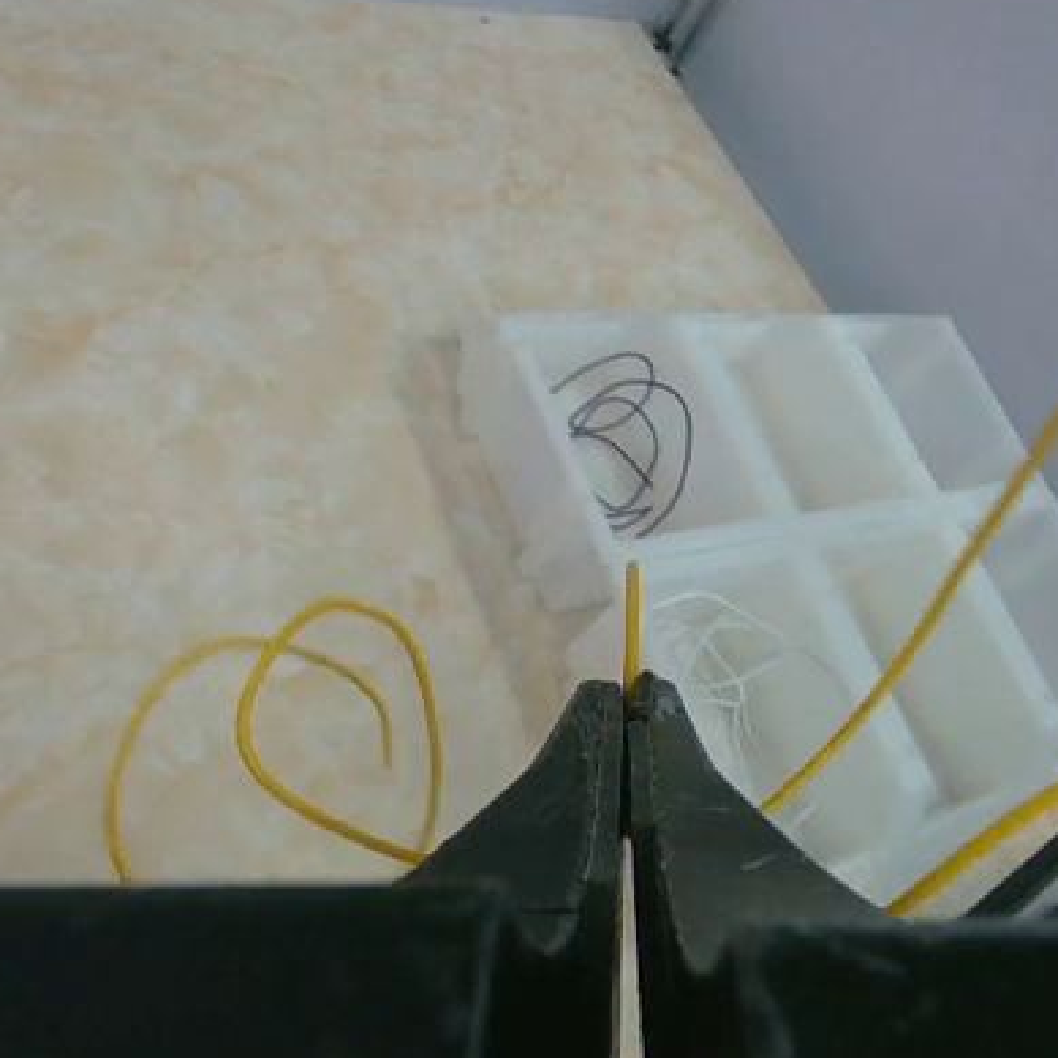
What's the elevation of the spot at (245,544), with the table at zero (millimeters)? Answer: 0 millimeters
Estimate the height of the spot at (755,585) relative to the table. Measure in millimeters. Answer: 56 millimeters
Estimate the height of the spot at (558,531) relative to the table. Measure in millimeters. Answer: 45 millimeters
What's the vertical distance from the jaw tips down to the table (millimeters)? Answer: 321 millimeters
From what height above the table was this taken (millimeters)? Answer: 441 millimeters
